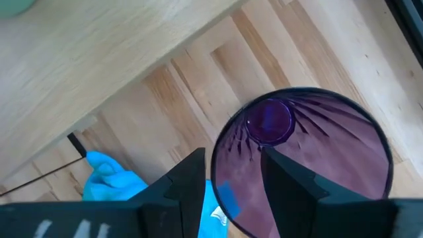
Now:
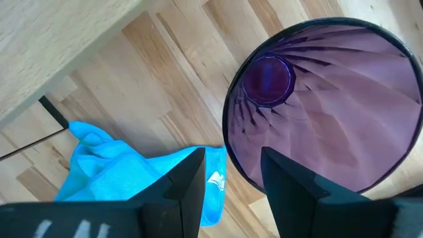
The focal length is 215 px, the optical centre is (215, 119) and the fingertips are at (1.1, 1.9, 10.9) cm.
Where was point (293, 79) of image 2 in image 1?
[293, 121]
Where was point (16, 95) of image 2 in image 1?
[46, 136]
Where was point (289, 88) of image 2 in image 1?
[289, 129]
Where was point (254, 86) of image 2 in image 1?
[256, 126]
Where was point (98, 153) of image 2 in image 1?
[109, 182]
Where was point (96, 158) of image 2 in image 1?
[106, 187]
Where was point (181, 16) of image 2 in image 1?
[192, 62]
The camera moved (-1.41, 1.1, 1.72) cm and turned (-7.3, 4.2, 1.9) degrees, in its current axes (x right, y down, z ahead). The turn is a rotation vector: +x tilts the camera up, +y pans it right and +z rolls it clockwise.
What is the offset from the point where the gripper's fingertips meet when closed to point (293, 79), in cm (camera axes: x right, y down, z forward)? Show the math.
In image 1: (293, 121)
Lens distortion: small
With the camera's turn undone = (293, 121) rotated by (7.3, -4.2, -1.9) degrees = (276, 91)
Disparity in x = 276 - 293 = -17 px
Pixels from centre = 276 - 215 = 61 px
Depth = (focal length · move right - pixels from centre · move ahead) / disparity = (215 · (-1.41) - 61 · 1.72) / (-17) = (-303.15 - 104.92) / (-17) = -408.07 / (-17) = 24.0 cm
Right of the camera = (x - centre x) · depth / focal length = (293 - 215) · 24.0 / 215 = 8.7 cm
Down from the camera = (y - centre y) · depth / focal length = (79 - 119) · 24.0 / 215 = -4.5 cm
Offset = (right, down, depth) - fingertips = (8.7, -4.5, 24.0) - (1.1, 1.9, 10.9) = (7.6, -6.4, 13.1) cm
If I closed now, would that point be between the fingertips? no
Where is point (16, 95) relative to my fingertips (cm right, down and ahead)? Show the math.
In image 1: (46, 136)
Lens distortion: small
With the camera's turn undone = (46, 136) rotated by (7.3, -4.2, -1.9) degrees = (20, 115)
Disparity in y = 115 - 95 = 20 px
Pixels from centre = 115 - 119 = -4 px
Depth = (focal length · move down - pixels from centre · move ahead) / disparity = (215 · 1.1 - (-4) · 1.72) / 20 = (236.5 - (-6.88)) / 20 = 243.38 / 20 = 12.2 cm
Right of the camera ≈ -11.5 cm
Down from the camera ≈ -1.4 cm
Offset = (right, down, depth) - fingertips = (-11.5, -1.4, 12.2) - (1.1, 1.9, 10.9) = (-12.6, -3.3, 1.3) cm
If I closed now, would that point be between the fingertips? no
